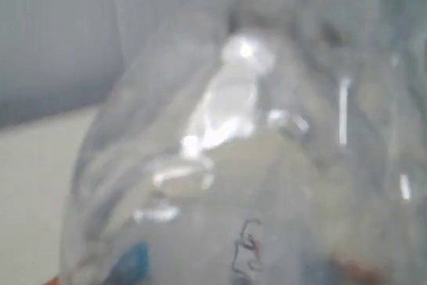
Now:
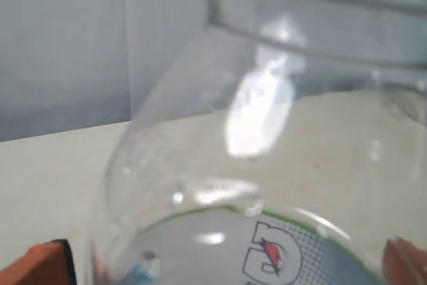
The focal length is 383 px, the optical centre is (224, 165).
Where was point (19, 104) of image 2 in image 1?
[27, 89]
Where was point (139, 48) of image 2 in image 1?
[132, 24]
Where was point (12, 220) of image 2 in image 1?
[36, 215]
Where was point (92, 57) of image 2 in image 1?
[88, 38]
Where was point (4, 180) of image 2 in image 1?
[24, 174]
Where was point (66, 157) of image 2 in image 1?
[75, 145]
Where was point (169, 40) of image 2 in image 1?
[162, 11]
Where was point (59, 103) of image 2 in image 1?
[63, 83]
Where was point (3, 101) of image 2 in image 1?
[12, 88]
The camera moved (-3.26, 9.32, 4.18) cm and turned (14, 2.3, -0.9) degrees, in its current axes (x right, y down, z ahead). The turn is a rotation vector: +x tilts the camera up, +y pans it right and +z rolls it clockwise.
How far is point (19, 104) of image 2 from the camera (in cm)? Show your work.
Match in image 1: (27, 89)
Lens distortion: small
Corrected for the turn = (27, 89) rotated by (-14, -2.3, 0.9) degrees = (12, 180)
Parallax in y = 180 - 104 = 76 px
Pixels from centre = 180 - 165 = 15 px
Depth = (focal length × move down - pixels from centre × move ahead) / parallax = (383 × 9.32 - 15 × 4.18) / 76 = (3569.56 - 62.7) / 76 = 3506.86 / 76 = 46.1 cm
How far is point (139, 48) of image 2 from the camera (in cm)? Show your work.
Match in image 1: (132, 24)
Lens distortion: small
Corrected for the turn = (132, 24) rotated by (-14, -2.3, 0.9) degrees = (123, 121)
Parallax in y = 121 - 48 = 73 px
Pixels from centre = 121 - 165 = -44 px
Depth = (focal length × move down - pixels from centre × move ahead) / parallax = (383 × 9.32 - (-44) × 4.18) / 73 = (3569.56 - (-183.92)) / 73 = 3753.48 / 73 = 51.4 cm
